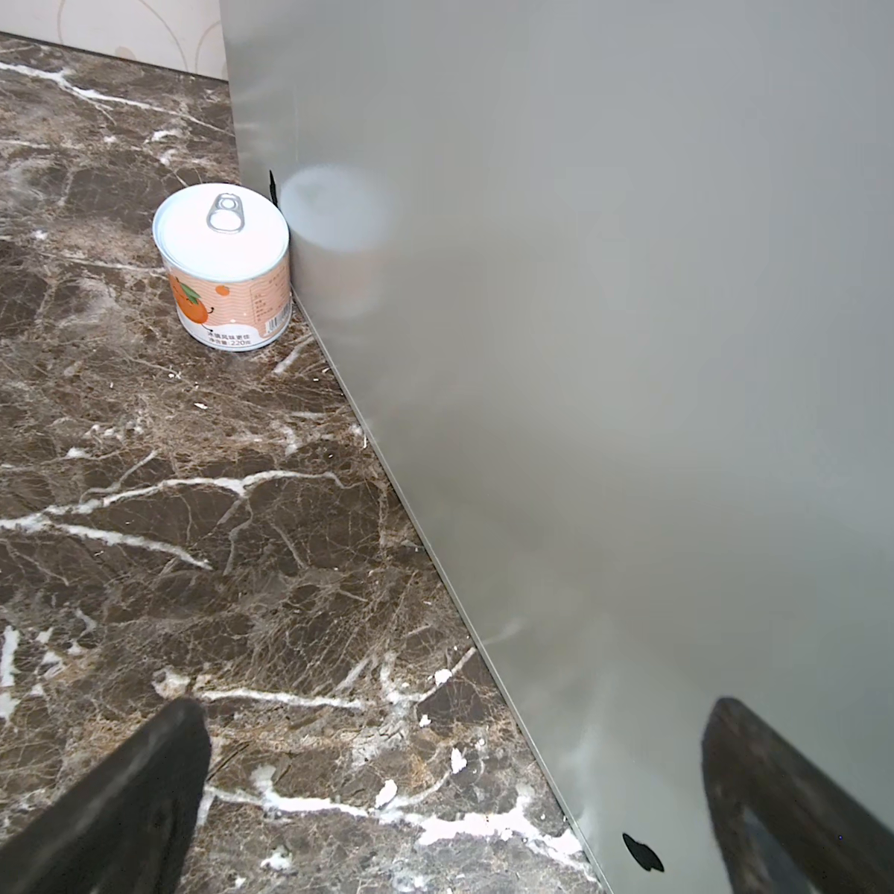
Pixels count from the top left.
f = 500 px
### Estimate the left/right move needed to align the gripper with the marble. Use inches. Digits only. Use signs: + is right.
-8.0

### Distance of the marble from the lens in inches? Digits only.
10.7

